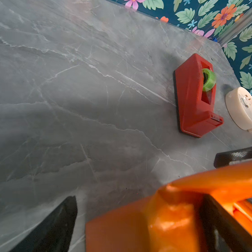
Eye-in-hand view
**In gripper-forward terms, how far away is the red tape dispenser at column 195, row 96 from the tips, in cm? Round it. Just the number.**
22

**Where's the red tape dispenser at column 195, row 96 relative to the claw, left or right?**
right

